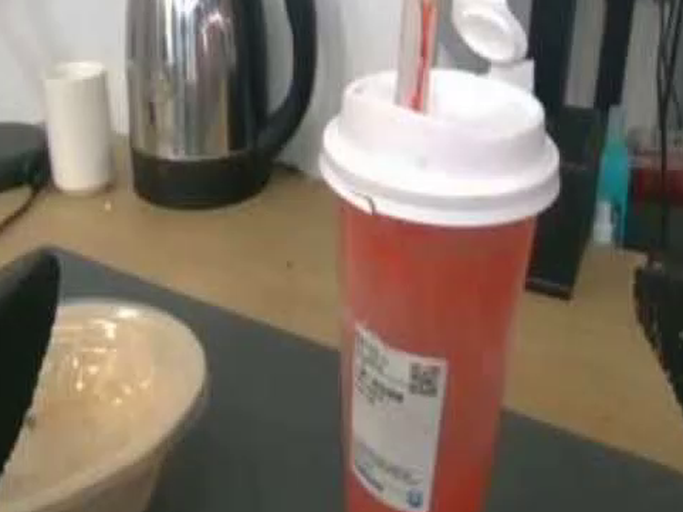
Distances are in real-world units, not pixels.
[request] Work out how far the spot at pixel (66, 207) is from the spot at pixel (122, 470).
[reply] About 465 millimetres
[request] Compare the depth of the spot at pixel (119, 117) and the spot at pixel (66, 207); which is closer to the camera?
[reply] The spot at pixel (66, 207)
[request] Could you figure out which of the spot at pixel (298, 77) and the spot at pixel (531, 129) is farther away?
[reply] The spot at pixel (298, 77)
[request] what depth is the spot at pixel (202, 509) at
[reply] About 384 millimetres
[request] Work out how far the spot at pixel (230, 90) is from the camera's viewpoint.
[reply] About 695 millimetres
